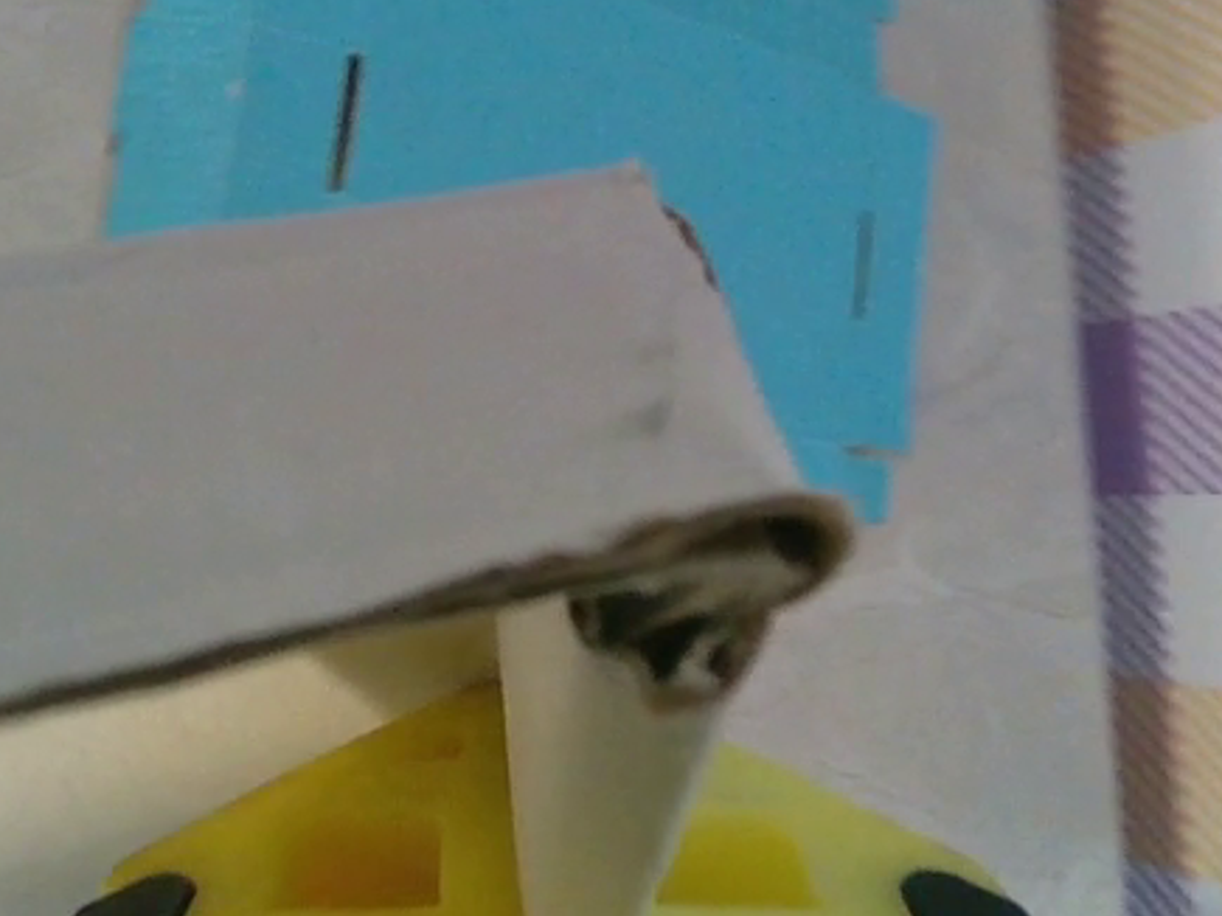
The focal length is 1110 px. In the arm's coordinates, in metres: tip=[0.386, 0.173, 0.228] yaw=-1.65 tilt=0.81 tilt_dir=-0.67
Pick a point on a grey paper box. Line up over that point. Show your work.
Grey paper box: at (150, 465)
Going straight down, the gripper lands at: (105, 623)
Gap right in the image ≈ -0.041 m (measured in the arm's xy plane; from this camera angle, the point appears right of the landing spot)
Gap up in the image ≈ 0.021 m
Image right, in the arm's axes = (cos(yaw), sin(yaw)) = (cos(-1.65), sin(-1.65)) = (-0.079, -0.997)
Image up, in the arm's axes = (-sin(yaw), cos(yaw)) = (0.997, -0.079)
Move = gap right × image right + gap up × image up = -0.041 × (-0.079, -0.997) + 0.021 × (0.997, -0.079) = (0.024, 0.039) m
Goal = tip + move = (0.386, 0.173) + (0.024, 0.039) = (0.410, 0.212) m
Length of the move = √(0.024² + 0.039²) = 0.046 m
Lined up before moving (within 0.02 m)? 0.046 ≥ 0.02, so no
